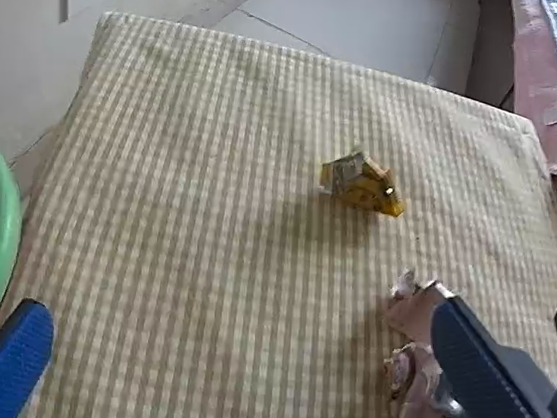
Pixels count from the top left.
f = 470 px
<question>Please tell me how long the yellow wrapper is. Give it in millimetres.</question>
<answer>78</answer>
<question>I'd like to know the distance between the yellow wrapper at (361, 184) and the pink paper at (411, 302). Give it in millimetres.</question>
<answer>107</answer>
